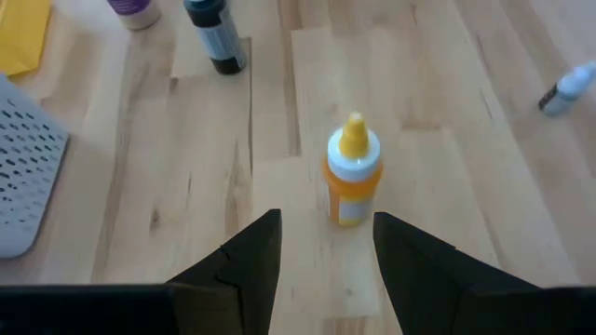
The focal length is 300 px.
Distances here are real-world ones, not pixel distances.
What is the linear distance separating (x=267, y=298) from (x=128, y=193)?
0.755 ft

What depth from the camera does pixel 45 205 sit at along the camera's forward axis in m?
0.261

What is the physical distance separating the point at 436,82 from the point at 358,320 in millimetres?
217

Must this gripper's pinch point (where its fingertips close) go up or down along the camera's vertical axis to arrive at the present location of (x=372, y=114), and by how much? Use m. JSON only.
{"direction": "up", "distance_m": 0.069}

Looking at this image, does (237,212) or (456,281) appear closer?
(456,281)

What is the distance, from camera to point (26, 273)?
24.1 centimetres

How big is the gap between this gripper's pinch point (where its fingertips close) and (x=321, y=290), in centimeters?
12.4

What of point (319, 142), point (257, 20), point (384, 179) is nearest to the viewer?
point (384, 179)

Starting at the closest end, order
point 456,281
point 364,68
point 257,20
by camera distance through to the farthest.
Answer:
point 456,281, point 364,68, point 257,20

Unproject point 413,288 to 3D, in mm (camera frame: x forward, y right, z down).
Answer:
(76, 29, 30)

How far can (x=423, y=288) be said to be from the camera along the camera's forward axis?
7.1cm

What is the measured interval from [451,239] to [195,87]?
0.888 feet

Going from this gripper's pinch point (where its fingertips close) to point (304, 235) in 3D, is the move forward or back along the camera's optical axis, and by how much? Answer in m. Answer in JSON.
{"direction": "forward", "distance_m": 0.122}

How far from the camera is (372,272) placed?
0.707 feet

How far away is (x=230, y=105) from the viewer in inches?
11.52

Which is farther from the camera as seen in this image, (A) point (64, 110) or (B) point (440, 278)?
(A) point (64, 110)

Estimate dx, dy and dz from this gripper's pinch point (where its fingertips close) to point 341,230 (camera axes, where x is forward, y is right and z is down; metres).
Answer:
(0.121, 0.021, 0.027)

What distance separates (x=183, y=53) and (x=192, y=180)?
0.157 m

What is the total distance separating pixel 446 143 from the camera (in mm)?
251

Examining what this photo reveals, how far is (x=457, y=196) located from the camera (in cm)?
23.2

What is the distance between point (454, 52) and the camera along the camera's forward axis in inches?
11.47

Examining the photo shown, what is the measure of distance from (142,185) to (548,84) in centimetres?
37.1

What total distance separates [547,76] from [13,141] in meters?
0.451

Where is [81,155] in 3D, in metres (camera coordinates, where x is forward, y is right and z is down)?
(0.285, -0.209, -0.014)

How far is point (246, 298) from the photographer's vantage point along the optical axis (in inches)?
2.48

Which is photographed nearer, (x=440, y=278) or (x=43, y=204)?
(x=440, y=278)

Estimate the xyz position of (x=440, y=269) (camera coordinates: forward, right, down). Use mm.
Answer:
(65, 30, 21)
